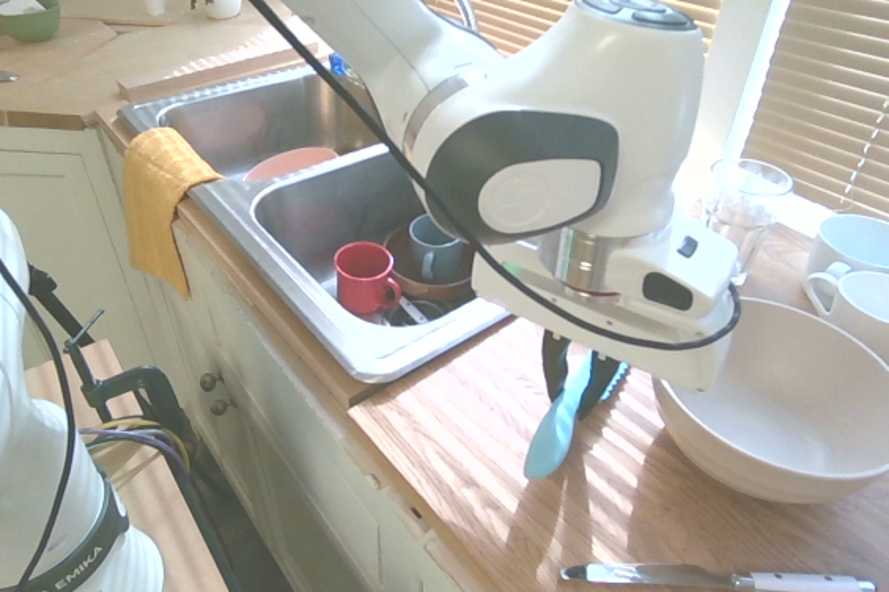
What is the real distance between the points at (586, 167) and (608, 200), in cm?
3.8
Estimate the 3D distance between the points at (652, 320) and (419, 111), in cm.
22.0
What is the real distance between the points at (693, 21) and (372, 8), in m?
0.182
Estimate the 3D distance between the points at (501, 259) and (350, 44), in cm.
20.3
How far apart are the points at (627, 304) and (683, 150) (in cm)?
12.2
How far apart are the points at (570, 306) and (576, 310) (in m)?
0.006
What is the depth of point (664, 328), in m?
0.424
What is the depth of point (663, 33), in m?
0.317
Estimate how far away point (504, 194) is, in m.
0.329
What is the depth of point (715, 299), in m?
0.377
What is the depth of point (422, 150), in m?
0.342
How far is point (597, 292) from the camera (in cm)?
42.9
